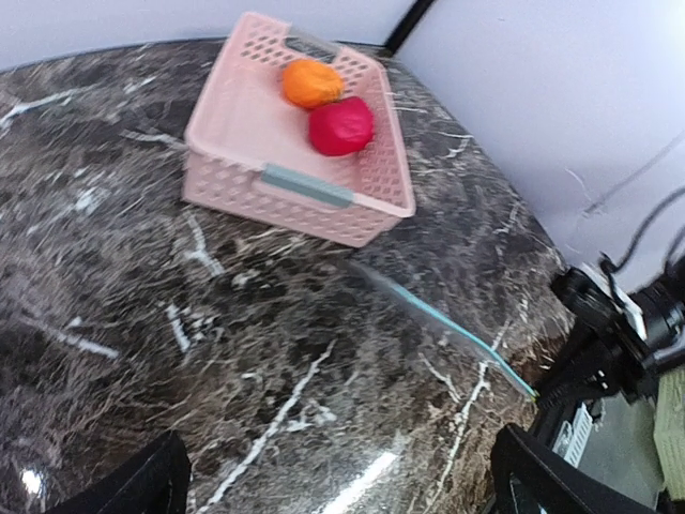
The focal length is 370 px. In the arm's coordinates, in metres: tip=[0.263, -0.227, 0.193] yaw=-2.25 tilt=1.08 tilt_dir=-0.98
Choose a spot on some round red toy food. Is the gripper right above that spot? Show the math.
Round red toy food: at (340, 125)
Going straight down, the gripper lands at: (218, 460)
Error right in the picture ≈ 0.073 m
Error up in the picture ≈ 0.334 m
Picture right, in the arm's axes = (cos(yaw), sin(yaw)) = (cos(-2.25), sin(-2.25)) = (-0.628, -0.778)
Picture up, in the arm's axes = (-sin(yaw), cos(yaw)) = (0.778, -0.628)
Move = error right × picture right + error up × picture up = 0.073 × (-0.628, -0.778) + 0.334 × (0.778, -0.628) = (0.214, -0.267) m
New position = tip + move = (0.263, -0.227) + (0.214, -0.267) = (0.477, -0.494) m
Distance to move = √(0.214² + (-0.267)²) = 0.342 m
Lined up (within 0.02 m)? 0.342 ≥ 0.02, so no
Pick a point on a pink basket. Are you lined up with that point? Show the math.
Pink basket: at (253, 166)
Going straight down, the gripper lands at: (218, 460)
Error right in the picture ≈ -0.018 m (measured in the arm's xy plane; from this camera angle, the point appears right of the landing spot)
Error up in the picture ≈ 0.200 m
Picture right, in the arm's axes = (cos(yaw), sin(yaw)) = (cos(-2.25), sin(-2.25)) = (-0.628, -0.778)
Picture up, in the arm's axes = (-sin(yaw), cos(yaw)) = (0.778, -0.628)
Move = error right × picture right + error up × picture up = -0.018 × (-0.628, -0.778) + 0.200 × (0.778, -0.628) = (0.167, -0.112) m
New position = tip + move = (0.263, -0.227) + (0.167, -0.112) = (0.430, -0.339) m
Distance to move = √(0.167² + (-0.112)²) = 0.201 m
Lined up (within 0.02 m)? 0.201 ≥ 0.02, so no
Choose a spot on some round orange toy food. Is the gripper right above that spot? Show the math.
Round orange toy food: at (313, 85)
Going straight down, the gripper lands at: (218, 460)
Error right in the picture ≈ 0.039 m
Error up in the picture ≈ 0.410 m
Picture right, in the arm's axes = (cos(yaw), sin(yaw)) = (cos(-2.25), sin(-2.25)) = (-0.628, -0.778)
Picture up, in the arm's axes = (-sin(yaw), cos(yaw)) = (0.778, -0.628)
Move = error right × picture right + error up × picture up = 0.039 × (-0.628, -0.778) + 0.410 × (0.778, -0.628) = (0.294, -0.288) m
New position = tip + move = (0.263, -0.227) + (0.294, -0.288) = (0.557, -0.515) m
Distance to move = √(0.294² + (-0.288)²) = 0.412 m
Lined up (within 0.02 m)? 0.412 ≥ 0.02, so no
